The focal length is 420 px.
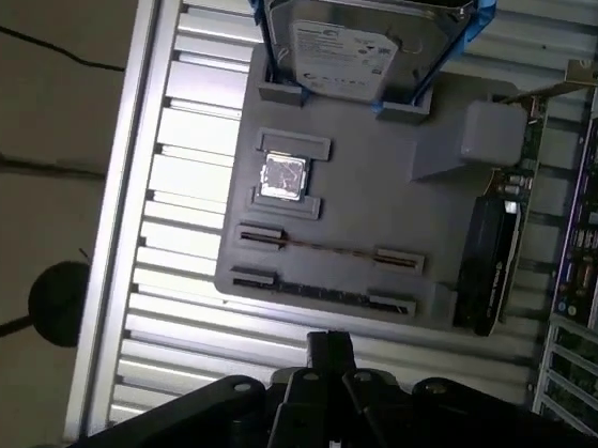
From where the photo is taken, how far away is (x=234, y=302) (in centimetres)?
35.2

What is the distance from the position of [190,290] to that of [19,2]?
1.263m

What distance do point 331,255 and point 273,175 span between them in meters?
0.078

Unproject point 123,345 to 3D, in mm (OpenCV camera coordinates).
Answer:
(-148, 103, 355)

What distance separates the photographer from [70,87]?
3.804ft

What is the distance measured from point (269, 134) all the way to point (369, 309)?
0.159m

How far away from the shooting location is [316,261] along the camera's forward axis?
34.1cm

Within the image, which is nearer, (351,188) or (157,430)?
(157,430)

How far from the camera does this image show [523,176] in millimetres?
268

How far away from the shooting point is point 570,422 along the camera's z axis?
29.5 centimetres

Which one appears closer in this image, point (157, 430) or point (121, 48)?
point (157, 430)

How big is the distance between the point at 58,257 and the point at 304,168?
1.097 meters

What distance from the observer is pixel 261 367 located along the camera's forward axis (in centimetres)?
35.4

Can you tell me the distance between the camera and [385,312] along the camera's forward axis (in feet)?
1.074

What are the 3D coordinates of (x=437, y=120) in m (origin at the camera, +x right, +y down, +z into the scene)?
(0.110, -0.083, 0.337)

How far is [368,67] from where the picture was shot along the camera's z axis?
26.3cm

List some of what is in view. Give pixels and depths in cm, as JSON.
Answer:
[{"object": "upright graphics card", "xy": [496, 247], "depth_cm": 26.8}, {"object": "loose processor chip", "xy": [284, 176], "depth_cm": 32.9}, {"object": "ram", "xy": [325, 249], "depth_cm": 34.0}, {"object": "grey holder", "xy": [379, 203], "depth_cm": 33.9}, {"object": "hard drive", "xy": [352, 47], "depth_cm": 24.0}]

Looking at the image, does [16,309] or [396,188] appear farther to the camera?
[16,309]
